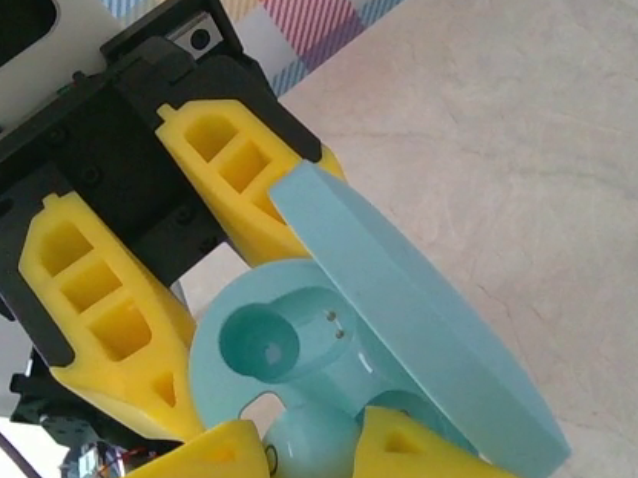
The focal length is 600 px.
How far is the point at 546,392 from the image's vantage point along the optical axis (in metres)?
0.394

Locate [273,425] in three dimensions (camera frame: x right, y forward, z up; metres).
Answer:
(-0.007, 0.091, -0.028)

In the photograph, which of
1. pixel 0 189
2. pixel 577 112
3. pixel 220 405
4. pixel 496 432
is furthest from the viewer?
pixel 577 112

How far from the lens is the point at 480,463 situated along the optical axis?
76 millimetres

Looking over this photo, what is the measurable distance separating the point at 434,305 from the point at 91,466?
500mm

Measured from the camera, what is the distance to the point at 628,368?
0.378 metres

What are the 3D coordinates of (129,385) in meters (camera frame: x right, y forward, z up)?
(-0.036, 0.115, -0.028)

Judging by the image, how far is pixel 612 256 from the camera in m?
0.417

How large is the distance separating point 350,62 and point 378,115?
3.83 inches

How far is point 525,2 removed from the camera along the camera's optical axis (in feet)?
1.888

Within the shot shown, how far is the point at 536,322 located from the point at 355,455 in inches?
14.50

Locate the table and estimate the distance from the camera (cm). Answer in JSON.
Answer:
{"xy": [614, 88], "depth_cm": 48.2}

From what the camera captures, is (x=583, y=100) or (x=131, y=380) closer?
(x=131, y=380)

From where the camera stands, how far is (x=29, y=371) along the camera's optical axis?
40.8 cm

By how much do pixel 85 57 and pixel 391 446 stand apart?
13.0cm

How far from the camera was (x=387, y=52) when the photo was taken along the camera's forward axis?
634mm

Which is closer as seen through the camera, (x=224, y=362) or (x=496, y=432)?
(x=496, y=432)

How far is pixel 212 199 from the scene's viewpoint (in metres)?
0.135
